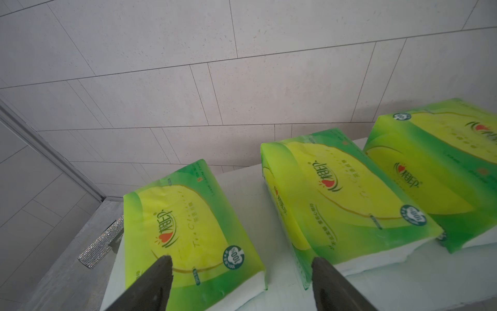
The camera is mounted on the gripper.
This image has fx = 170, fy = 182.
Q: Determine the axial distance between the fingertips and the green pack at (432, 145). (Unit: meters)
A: 0.10
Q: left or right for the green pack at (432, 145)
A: right
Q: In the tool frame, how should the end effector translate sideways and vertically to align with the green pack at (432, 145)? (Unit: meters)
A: 0.18 to the right, 0.03 up
